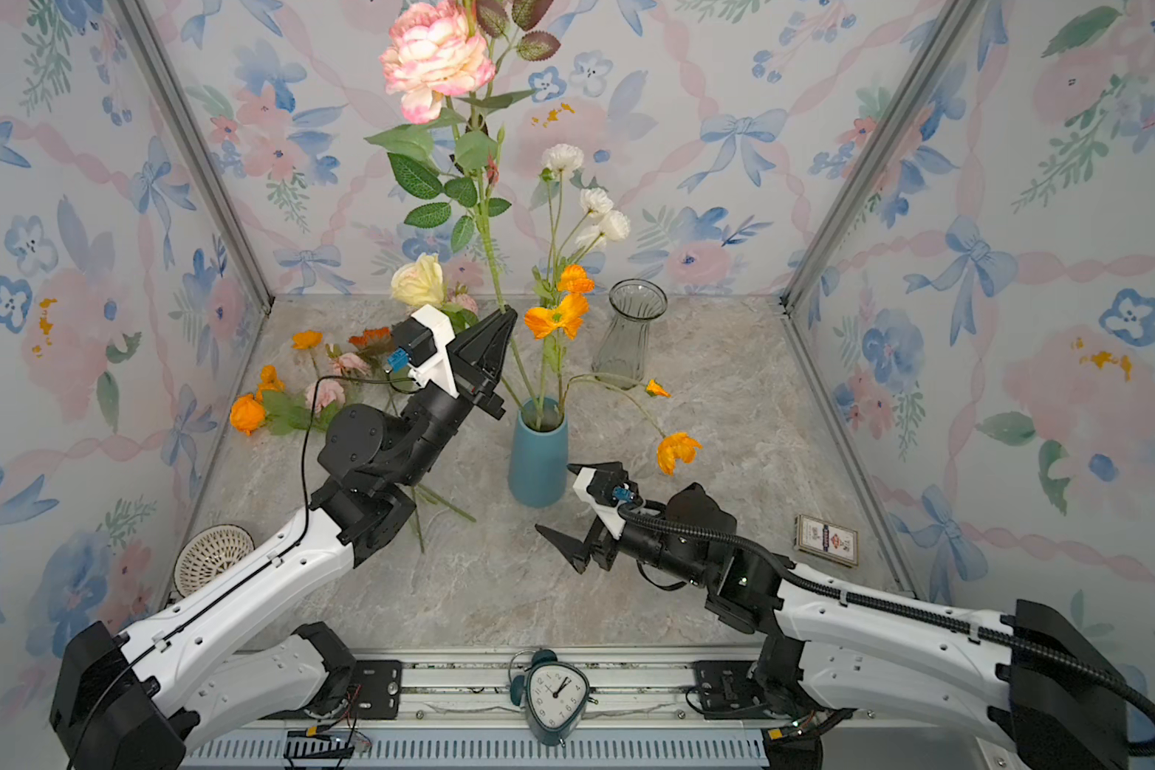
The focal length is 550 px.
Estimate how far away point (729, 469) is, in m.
0.976
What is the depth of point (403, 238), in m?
1.147
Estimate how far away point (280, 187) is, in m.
1.055
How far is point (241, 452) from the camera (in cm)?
99.7
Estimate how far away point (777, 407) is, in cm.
105.7
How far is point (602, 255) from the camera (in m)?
1.193
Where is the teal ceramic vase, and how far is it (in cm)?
(540, 435), 77.4 cm
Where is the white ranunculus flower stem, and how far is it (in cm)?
(595, 221), 76.9 cm
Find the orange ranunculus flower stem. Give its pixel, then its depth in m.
(249, 411), 0.996 m
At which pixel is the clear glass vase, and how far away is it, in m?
(619, 358), 1.114 m
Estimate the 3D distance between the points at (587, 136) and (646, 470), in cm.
60.4
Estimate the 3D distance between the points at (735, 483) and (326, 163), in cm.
93.2
